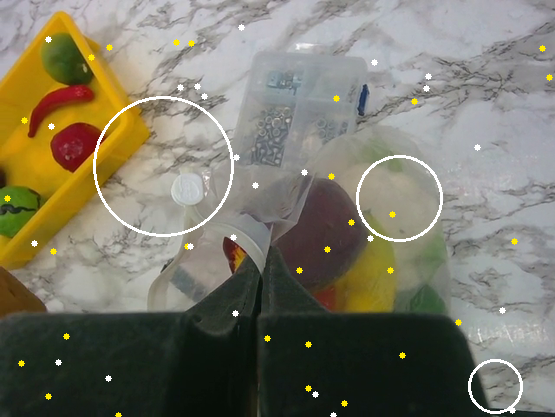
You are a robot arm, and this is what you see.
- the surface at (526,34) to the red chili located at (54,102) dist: 645 mm.
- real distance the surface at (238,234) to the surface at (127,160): 429 mm.
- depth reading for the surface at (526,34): 341 mm.
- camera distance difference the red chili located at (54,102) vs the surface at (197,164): 75 mm.
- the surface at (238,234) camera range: 148 mm.
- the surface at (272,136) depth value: 423 mm.
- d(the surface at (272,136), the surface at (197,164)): 117 mm.
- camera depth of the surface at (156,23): 516 mm.
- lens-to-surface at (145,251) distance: 486 mm.
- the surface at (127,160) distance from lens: 511 mm.
